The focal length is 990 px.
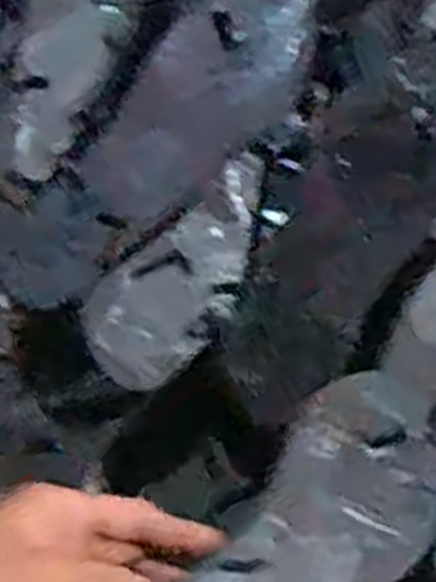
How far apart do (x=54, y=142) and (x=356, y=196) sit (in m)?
0.187

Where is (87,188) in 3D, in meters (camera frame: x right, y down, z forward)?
(-0.079, -0.061, 0.609)

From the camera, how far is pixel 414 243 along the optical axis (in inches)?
23.00

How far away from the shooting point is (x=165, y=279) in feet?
1.852

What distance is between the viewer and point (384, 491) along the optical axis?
0.497m

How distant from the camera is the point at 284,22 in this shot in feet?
2.000

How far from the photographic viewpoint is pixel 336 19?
2.135 ft

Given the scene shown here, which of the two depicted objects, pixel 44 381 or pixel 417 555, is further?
pixel 44 381

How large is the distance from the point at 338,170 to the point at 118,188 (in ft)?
0.428

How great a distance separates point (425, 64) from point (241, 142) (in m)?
0.116

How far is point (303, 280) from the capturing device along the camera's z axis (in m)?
0.593

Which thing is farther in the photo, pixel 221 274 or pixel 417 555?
pixel 221 274

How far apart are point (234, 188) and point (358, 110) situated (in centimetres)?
8.5

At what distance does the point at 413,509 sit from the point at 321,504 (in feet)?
0.230

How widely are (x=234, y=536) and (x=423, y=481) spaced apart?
140 millimetres

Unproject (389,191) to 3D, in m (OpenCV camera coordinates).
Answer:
(0.100, -0.058, 0.587)

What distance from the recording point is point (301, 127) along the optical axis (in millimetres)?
596

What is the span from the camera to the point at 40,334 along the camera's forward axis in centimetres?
62.0

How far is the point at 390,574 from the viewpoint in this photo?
472 mm

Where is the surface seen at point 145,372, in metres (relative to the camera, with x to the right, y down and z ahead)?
(-0.042, 0.047, 0.565)
